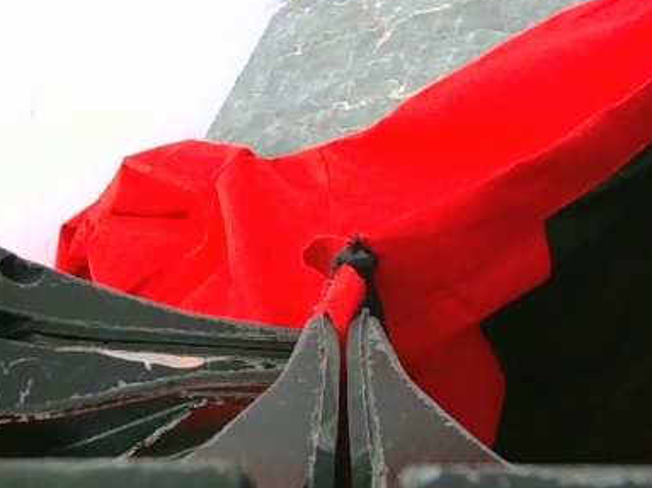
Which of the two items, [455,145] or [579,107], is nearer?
[579,107]

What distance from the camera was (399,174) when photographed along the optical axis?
434 mm

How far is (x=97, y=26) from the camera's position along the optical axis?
0.766 metres

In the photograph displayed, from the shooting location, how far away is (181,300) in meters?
0.552

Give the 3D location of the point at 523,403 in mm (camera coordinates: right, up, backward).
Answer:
(85, -68, -311)

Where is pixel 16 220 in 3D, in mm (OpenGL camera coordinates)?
(-319, 25, -770)

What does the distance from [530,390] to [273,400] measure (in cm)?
23.7

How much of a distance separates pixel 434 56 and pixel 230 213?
0.572 ft

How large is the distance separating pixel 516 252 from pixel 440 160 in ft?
0.735

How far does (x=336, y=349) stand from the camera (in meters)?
0.123

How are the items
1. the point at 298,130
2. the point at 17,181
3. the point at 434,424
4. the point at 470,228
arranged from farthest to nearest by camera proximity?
the point at 17,181
the point at 298,130
the point at 470,228
the point at 434,424

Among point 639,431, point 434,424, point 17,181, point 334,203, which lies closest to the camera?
point 434,424

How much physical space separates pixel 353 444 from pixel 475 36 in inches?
16.92

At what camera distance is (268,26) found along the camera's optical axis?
0.769 meters

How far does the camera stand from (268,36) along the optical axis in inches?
29.77

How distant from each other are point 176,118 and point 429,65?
1.317ft

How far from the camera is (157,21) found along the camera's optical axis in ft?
2.599

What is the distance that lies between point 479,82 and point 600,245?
11.4 centimetres

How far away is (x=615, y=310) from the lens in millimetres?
298

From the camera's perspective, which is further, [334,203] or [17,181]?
[17,181]

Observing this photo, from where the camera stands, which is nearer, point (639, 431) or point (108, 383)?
point (108, 383)

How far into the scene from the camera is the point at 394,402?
0.320 feet

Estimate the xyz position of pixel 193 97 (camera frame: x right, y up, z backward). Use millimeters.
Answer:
(-147, 163, -827)
